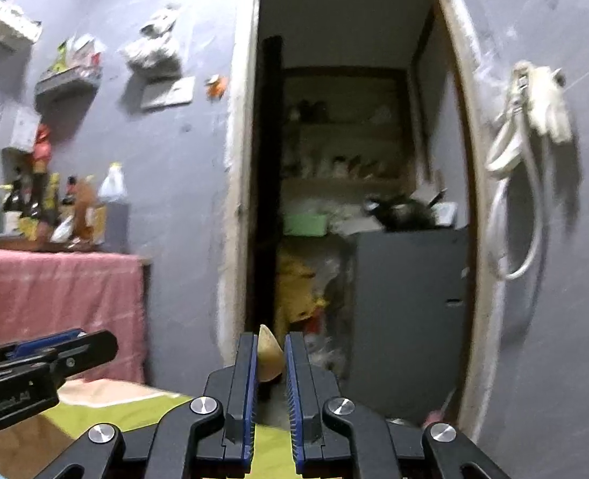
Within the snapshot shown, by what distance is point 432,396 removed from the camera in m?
1.098

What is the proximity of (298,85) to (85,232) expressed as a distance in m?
1.900

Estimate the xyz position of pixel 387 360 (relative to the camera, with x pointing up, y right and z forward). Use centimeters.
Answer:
(-43.8, 34.7, 113.0)

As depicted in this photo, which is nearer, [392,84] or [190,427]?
[190,427]

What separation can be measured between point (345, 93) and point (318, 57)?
0.315 meters

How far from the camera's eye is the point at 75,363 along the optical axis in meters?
0.127

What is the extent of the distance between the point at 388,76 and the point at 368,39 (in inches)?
14.56

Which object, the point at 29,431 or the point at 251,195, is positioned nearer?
the point at 29,431

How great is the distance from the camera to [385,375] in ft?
3.695

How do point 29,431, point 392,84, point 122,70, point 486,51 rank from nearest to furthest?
point 29,431 → point 486,51 → point 122,70 → point 392,84

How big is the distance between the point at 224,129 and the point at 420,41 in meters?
1.564

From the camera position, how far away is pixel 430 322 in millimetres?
1132

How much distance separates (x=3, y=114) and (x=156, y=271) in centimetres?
76.1

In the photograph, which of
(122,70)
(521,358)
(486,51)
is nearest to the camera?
(521,358)

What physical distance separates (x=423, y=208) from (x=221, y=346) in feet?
3.327

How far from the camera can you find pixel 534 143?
693mm

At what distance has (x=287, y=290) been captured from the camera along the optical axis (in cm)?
175.4

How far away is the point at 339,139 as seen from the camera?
2.129 m

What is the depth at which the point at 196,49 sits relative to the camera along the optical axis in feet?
2.916

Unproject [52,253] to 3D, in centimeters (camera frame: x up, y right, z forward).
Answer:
(-2.2, -44.9, 49.9)

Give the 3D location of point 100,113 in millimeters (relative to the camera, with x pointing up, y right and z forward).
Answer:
(432, -633, 910)

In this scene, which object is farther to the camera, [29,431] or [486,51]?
[486,51]

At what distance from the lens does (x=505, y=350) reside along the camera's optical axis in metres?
0.740
